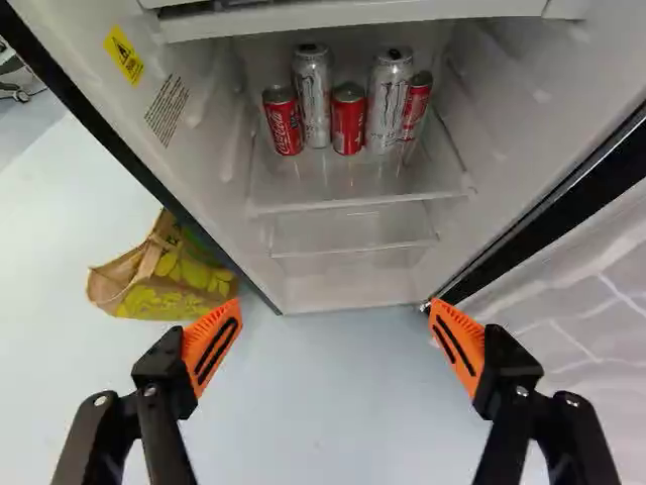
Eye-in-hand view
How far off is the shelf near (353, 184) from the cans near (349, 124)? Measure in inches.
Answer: Roughly 7.6 in in a straight line.
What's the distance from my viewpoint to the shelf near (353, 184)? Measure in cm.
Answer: About 59.1 cm from the camera.
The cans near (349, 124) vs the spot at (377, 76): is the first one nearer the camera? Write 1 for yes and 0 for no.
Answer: 0
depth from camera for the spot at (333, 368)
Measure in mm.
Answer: 650 mm from the camera.
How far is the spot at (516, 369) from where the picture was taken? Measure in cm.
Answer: Depth: 11.0 cm.
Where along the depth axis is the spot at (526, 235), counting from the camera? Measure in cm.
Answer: I'd estimate 33.0 cm.
